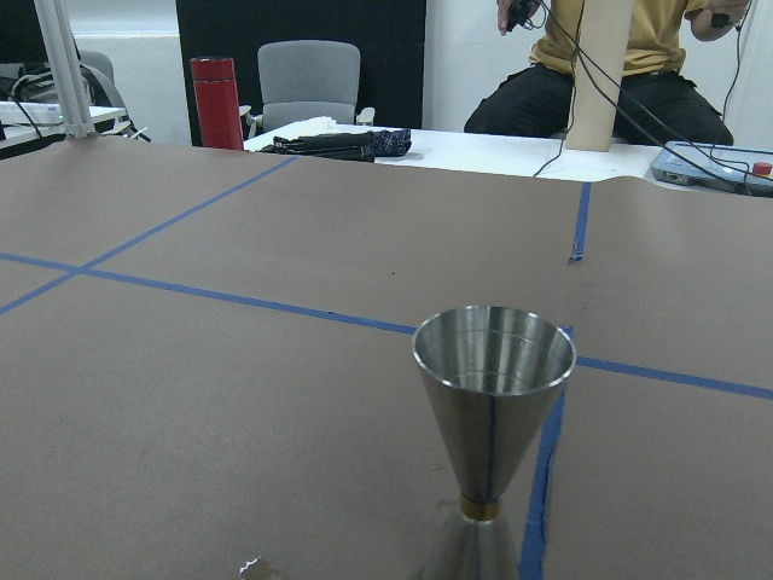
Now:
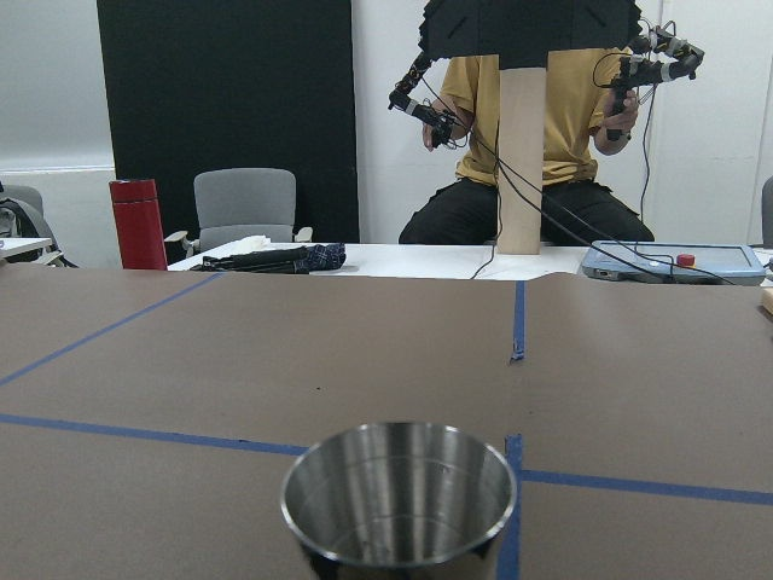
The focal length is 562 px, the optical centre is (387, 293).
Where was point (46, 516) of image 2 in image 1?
[182, 359]
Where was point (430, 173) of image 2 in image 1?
[502, 54]
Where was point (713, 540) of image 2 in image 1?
[728, 424]
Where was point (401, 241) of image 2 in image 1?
[467, 129]
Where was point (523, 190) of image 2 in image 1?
[600, 82]
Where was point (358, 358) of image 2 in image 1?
[428, 248]
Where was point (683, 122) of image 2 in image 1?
out of view
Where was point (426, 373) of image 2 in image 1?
[491, 267]
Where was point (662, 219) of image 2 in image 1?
[746, 120]
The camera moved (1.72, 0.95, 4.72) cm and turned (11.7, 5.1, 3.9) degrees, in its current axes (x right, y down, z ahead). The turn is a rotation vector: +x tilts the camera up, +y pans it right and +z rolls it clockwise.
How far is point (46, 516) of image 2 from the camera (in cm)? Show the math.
Match in image 1: (182, 359)
Lens distortion: small
With the camera's turn undone = (182, 359) rotated by (-11.7, -5.1, -3.9) degrees = (121, 502)
Disparity in x = 121 - 46 = 75 px
Pixels from centre = 121 - 387 = -266 px
Depth = (focal length * move right - pixels from centre * move ahead) / disparity = (562 * 1.72 - (-266) * 4.72) / 75 = (966.64 - (-1255.52)) / 75 = 2222.16 / 75 = 29.6 cm
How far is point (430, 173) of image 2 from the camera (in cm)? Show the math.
Match in image 1: (502, 54)
Lens distortion: small
With the camera's turn undone = (502, 54) rotated by (-11.7, -5.1, -3.9) degrees = (434, 177)
Disparity in x = 434 - 430 = 4 px, too small to triangulate
Estimated depth: about 251.4 cm
